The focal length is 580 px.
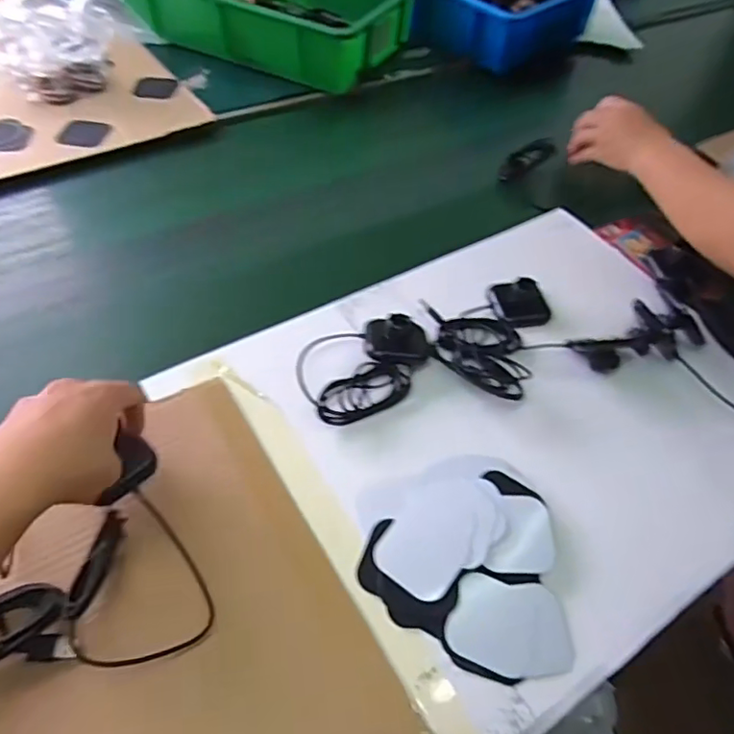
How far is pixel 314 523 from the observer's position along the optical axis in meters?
0.436

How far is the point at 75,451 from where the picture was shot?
0.329 m

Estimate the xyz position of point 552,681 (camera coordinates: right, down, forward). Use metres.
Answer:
(0.122, 0.207, 0.381)

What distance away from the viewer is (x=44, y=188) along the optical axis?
2.161ft

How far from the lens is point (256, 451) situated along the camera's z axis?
1.544 ft

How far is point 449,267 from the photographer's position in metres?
0.625

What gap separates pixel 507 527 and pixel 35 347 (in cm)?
46.8

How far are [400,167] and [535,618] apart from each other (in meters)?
0.588

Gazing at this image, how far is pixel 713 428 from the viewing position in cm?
51.4

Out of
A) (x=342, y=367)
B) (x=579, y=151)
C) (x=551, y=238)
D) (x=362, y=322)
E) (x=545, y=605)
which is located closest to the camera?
(x=545, y=605)

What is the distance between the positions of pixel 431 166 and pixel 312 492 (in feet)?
1.711

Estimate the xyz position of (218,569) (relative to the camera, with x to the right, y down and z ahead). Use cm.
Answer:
(-10.4, 14.1, 40.5)

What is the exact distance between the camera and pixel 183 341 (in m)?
0.622

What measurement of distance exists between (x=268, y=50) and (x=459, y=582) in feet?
2.471

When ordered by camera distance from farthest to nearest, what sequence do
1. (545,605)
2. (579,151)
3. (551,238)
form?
(579,151), (551,238), (545,605)

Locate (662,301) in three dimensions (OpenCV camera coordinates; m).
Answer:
(0.294, -0.066, 0.577)

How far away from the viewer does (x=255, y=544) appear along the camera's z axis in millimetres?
420

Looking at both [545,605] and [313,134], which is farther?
[313,134]

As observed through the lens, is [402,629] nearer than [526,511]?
Yes

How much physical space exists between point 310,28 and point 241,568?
0.699 meters

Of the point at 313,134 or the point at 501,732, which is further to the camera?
the point at 313,134

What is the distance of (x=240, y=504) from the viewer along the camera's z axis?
44.0 cm

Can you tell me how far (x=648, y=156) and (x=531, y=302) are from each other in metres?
0.229
